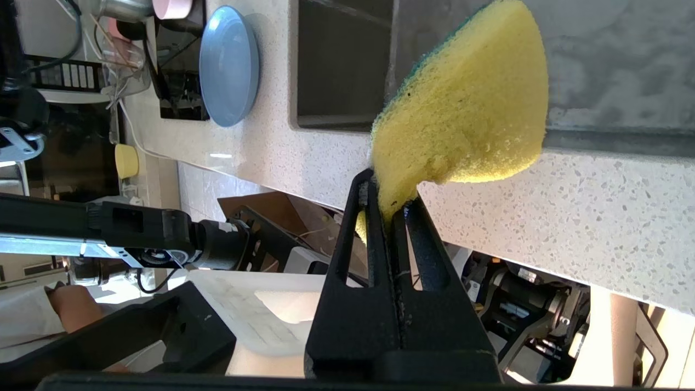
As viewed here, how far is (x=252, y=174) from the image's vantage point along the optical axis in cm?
62.9

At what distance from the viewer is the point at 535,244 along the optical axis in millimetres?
294

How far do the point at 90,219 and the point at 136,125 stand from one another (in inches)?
30.85

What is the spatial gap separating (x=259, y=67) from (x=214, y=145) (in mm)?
232

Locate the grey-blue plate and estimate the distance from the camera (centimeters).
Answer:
(227, 64), 63.7 centimeters

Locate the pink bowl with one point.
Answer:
[172, 6]

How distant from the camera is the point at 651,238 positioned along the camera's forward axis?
0.239 m

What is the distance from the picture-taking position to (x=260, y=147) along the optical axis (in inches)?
23.57

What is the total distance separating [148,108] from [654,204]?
116.1 centimetres

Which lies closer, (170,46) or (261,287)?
(261,287)

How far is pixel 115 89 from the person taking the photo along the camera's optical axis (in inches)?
42.52

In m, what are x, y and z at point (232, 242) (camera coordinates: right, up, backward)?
(-0.206, -0.083, -0.632)

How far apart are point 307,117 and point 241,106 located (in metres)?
0.134

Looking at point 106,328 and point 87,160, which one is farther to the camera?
point 87,160

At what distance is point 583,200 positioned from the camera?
26.6 centimetres

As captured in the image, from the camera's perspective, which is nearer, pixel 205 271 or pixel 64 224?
pixel 205 271

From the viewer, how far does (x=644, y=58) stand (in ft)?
1.269

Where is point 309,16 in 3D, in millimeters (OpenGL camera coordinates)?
(-57, 273, -536)

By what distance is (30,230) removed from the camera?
0.445 metres
